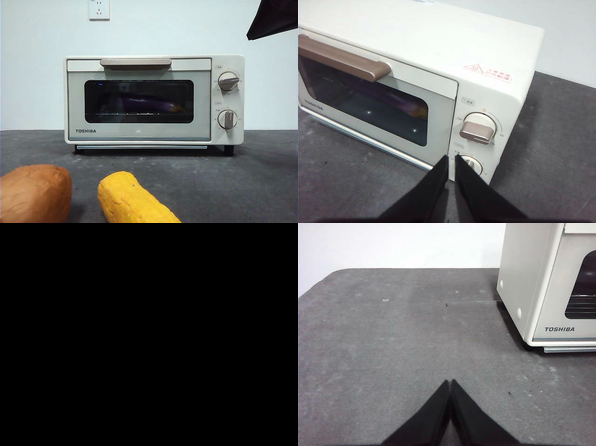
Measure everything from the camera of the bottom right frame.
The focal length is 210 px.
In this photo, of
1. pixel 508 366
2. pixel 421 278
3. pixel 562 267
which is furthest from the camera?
pixel 421 278

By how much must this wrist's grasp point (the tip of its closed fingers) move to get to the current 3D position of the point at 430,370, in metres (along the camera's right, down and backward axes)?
(-0.029, 0.022, -0.176)

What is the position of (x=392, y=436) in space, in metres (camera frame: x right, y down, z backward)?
(-0.020, 0.035, -0.072)

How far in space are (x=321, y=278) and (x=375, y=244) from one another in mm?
222

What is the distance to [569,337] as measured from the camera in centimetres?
29.9

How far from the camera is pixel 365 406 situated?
25.1cm

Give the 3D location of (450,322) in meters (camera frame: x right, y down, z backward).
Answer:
(-0.001, -0.024, -0.413)

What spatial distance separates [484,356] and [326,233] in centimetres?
62.3

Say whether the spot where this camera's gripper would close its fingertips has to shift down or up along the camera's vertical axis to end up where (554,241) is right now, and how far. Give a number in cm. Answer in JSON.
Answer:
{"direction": "up", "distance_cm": 12.8}

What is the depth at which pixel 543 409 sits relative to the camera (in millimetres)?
248

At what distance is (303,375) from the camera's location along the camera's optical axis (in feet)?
0.953

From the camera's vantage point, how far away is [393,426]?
0.749ft

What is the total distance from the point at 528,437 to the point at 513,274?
0.246m

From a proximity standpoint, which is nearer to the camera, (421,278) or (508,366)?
(508,366)

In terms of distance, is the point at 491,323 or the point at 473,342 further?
the point at 491,323

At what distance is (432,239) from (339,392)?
21.42 inches

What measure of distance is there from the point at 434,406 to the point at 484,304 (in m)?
0.411

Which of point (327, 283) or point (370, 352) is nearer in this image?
point (370, 352)

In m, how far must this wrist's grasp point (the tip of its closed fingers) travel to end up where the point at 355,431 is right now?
0.159

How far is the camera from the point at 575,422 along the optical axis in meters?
0.234

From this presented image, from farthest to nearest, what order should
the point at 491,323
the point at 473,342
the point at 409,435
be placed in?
the point at 491,323 → the point at 473,342 → the point at 409,435

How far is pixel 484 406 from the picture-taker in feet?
0.825

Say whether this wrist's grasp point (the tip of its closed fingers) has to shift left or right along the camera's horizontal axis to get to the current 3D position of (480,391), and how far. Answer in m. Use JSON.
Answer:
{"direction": "right", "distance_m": 0.038}

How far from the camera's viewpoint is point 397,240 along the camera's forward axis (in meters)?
0.656

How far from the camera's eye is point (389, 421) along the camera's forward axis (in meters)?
0.234

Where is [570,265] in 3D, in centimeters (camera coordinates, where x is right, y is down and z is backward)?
(13.4, -7.8, -23.8)

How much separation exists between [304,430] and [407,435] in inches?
8.54
